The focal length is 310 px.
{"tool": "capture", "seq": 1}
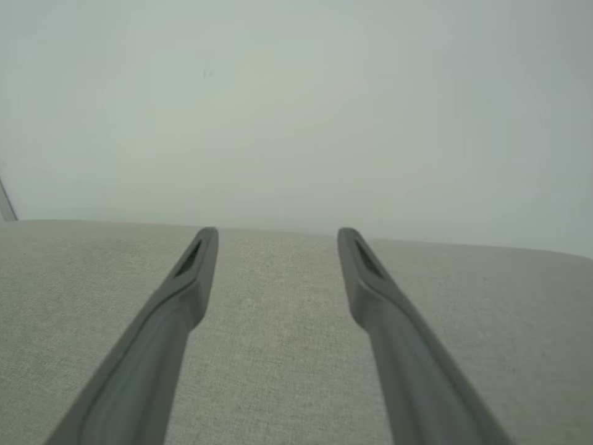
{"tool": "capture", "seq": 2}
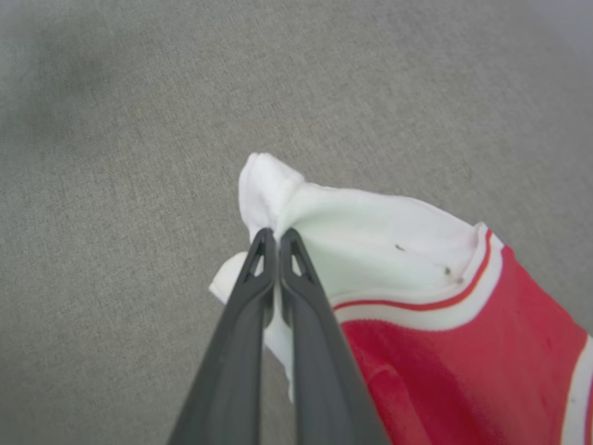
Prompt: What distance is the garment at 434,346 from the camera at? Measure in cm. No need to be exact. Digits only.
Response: 16

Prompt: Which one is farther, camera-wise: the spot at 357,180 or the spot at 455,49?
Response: spot at 455,49

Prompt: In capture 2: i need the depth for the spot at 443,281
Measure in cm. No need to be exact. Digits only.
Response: 16

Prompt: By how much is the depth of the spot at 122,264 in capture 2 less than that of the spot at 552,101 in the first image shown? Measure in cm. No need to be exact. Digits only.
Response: 33

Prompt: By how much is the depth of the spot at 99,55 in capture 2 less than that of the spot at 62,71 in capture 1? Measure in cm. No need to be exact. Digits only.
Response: 38

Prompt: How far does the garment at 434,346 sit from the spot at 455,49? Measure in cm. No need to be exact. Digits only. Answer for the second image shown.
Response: 20

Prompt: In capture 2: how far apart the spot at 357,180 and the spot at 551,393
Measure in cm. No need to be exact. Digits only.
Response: 15

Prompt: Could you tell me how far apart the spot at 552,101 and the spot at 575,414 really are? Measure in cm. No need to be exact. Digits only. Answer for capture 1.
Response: 49

